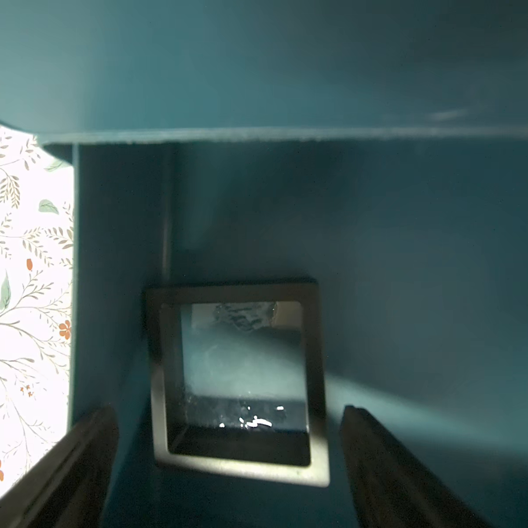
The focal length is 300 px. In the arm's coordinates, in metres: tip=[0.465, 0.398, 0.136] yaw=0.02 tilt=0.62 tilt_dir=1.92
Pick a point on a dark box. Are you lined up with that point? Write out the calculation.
Dark box: pixel (239, 375)
Where the gripper would land if lowered straight down: (247, 393)
Gap right in the picture ≈ -0.004 m
Gap up in the picture ≈ 0.007 m
Picture right, in the arm's axes = (cos(yaw), sin(yaw)) = (cos(0.02), sin(0.02)) = (1.000, 0.020)
Picture up, in the arm's axes = (-sin(yaw), cos(yaw)) = (-0.020, 1.000)
Move = gap right · picture right + gap up · picture up = -0.004 · (1.000, 0.020) + 0.007 · (-0.020, 1.000) = (-0.004, 0.007) m
Target = tip + move = (0.465, 0.398) + (-0.004, 0.007) = (0.461, 0.405) m
Length of the move = √((-0.004)² + 0.007²) = 0.008 m
Lined up (within 0.02 m)? 0.008 < 0.02, so yes
